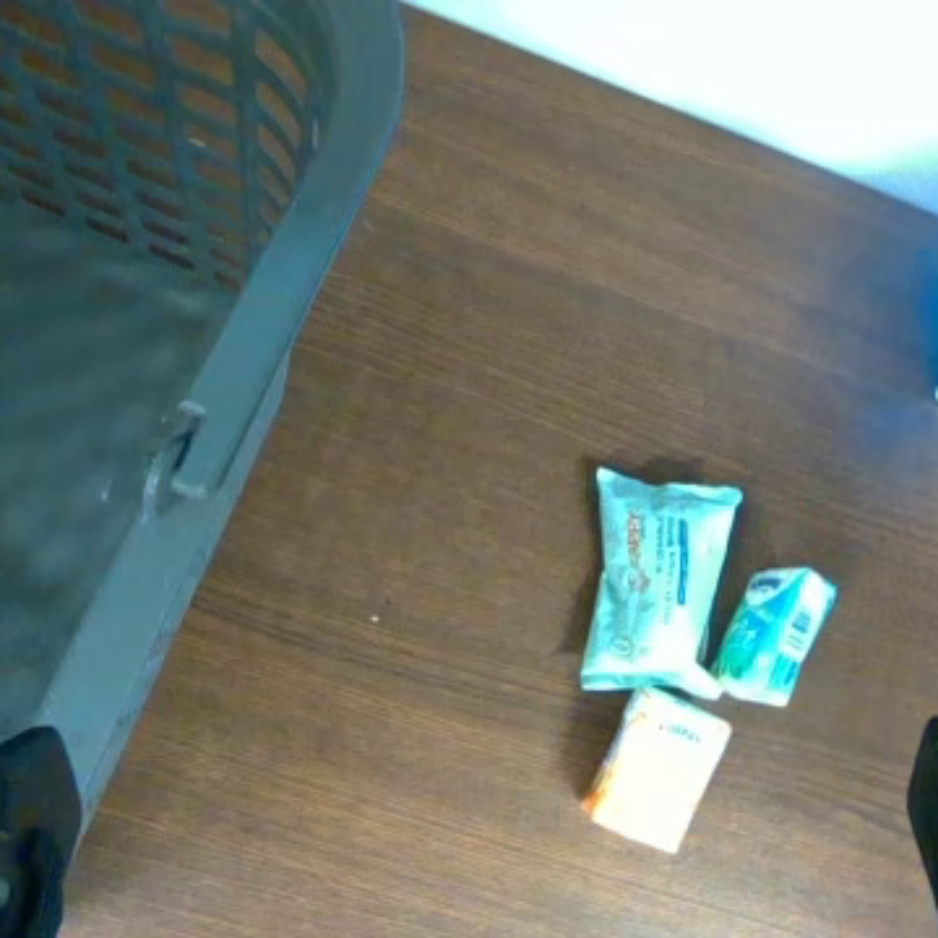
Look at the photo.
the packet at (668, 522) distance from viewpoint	49.1 centimetres
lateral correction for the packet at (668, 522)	right
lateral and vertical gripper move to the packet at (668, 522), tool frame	right: 9.7 centimetres, down: 17.0 centimetres
